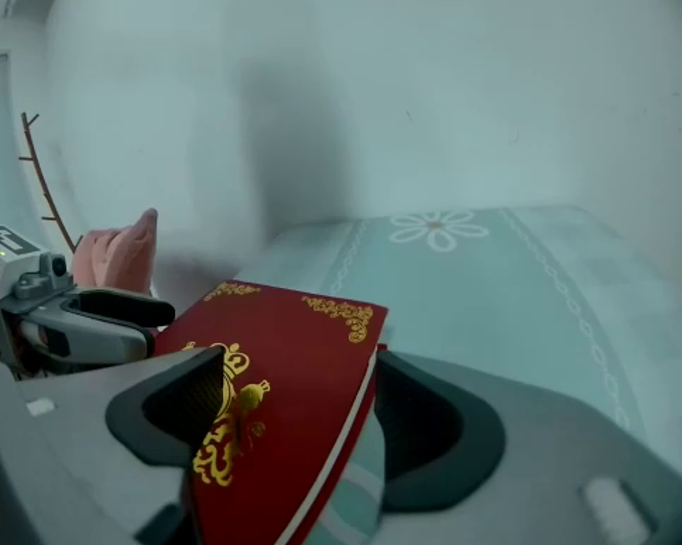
**How far away from the viewer does the spot at pixel (170, 198) sit? Tell me briefly.**
Approximately 520 millimeters.

**From this vantage point, how far off is the spot at pixel (356, 76)? Answer in a sentence.**
The camera is 294 millimeters from the spot at pixel (356, 76).

**is the camera less than 1000 millimeters away from the spot at pixel (276, 249)
(Y/N)**
Y

